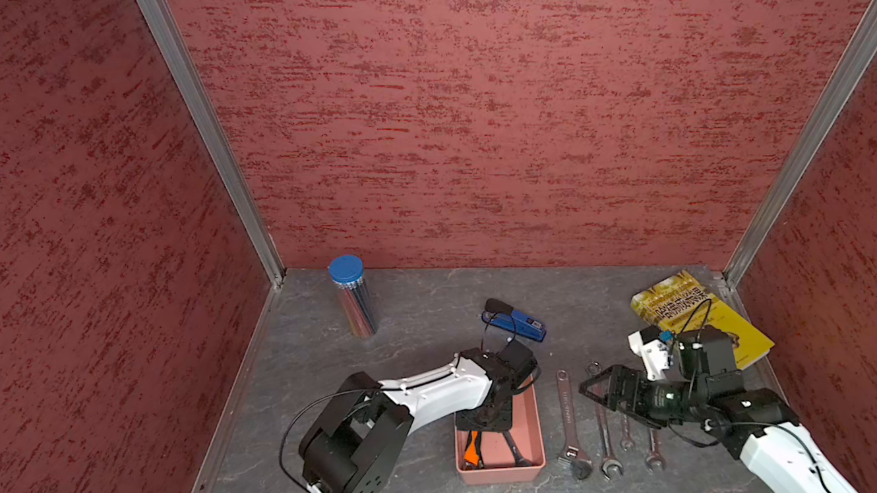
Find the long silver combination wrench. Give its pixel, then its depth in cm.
(573, 449), 92.7 cm
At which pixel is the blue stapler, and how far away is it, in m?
(494, 311), 1.124 m
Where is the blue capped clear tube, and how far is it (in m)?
(346, 271), 0.954 m
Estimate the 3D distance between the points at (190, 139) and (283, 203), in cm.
23.4
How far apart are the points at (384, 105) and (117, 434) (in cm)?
72.3
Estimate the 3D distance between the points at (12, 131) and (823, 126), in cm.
129.6
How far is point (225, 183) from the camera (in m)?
1.02
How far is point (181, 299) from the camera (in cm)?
88.3
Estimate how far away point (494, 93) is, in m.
0.90
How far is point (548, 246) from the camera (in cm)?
121.0
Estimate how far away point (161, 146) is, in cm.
82.8
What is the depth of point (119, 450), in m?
0.74
